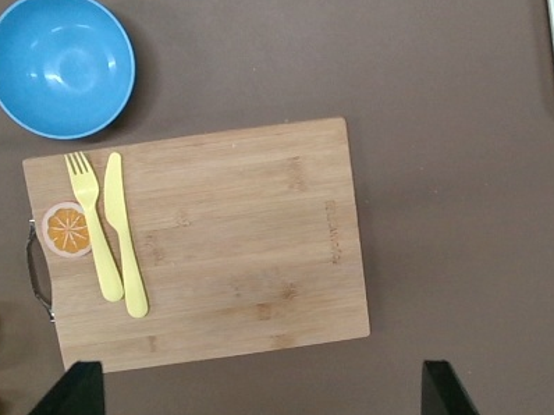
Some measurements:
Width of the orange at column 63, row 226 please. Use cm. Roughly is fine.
I'd say 5 cm.

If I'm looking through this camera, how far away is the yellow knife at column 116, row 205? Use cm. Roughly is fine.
It's 55 cm away.

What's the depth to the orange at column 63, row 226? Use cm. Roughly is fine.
About 55 cm from the camera.

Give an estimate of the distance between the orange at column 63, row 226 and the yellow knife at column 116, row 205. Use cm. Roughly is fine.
6 cm or so.

